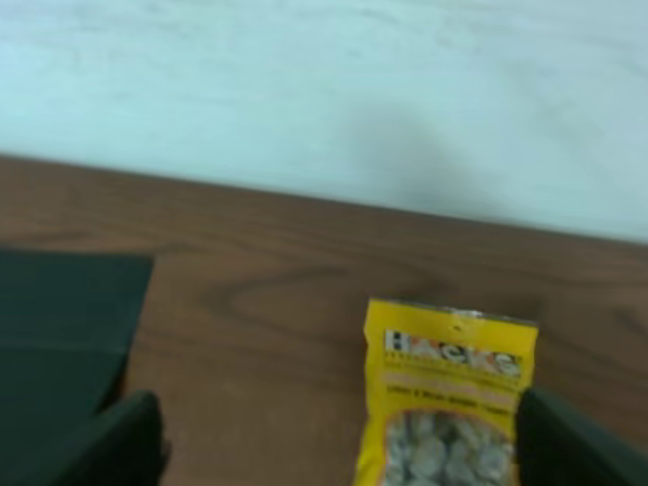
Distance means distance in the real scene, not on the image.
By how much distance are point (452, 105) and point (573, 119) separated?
3.49 inches

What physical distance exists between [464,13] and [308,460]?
0.294 m

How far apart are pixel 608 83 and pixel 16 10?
41.6 cm

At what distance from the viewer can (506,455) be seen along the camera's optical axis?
0.284m

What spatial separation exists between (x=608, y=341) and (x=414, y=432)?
171mm

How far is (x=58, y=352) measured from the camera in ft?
1.099

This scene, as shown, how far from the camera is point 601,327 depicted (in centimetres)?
36.4

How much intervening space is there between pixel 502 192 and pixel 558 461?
1.226 ft

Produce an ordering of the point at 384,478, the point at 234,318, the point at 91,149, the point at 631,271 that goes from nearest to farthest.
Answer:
the point at 384,478 → the point at 234,318 → the point at 631,271 → the point at 91,149

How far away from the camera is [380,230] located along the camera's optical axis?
40.5 cm

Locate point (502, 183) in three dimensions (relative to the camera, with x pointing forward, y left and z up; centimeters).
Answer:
(41.8, -14.8, 4.9)

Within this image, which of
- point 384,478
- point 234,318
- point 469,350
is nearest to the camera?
point 384,478

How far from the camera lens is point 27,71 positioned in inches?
15.56

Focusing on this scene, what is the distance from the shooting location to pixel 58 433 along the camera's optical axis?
0.297 meters

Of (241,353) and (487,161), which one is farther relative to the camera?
(487,161)

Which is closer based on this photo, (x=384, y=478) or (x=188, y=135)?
(x=384, y=478)

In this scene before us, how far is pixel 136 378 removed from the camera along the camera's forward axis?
1.078 ft

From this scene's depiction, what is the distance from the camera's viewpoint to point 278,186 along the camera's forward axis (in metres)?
0.452

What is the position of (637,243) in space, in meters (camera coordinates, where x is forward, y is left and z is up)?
(0.409, -0.258, 0.000)

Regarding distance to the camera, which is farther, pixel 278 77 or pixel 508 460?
pixel 278 77

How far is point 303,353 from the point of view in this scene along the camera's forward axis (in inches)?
13.51

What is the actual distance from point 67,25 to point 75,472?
37.8 centimetres

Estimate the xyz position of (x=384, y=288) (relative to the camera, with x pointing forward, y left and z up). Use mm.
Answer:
(375, -45, -34)
